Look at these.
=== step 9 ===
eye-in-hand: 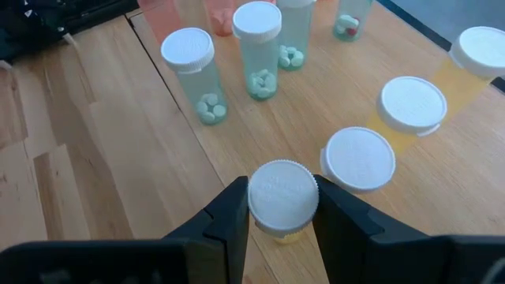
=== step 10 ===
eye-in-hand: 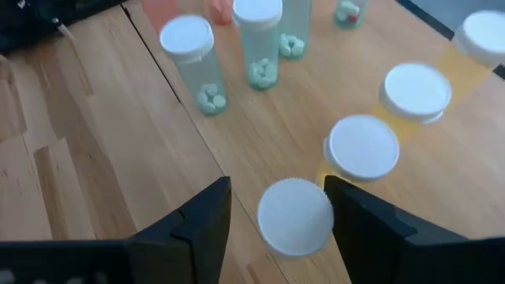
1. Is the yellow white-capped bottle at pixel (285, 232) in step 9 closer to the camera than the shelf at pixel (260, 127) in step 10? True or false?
True
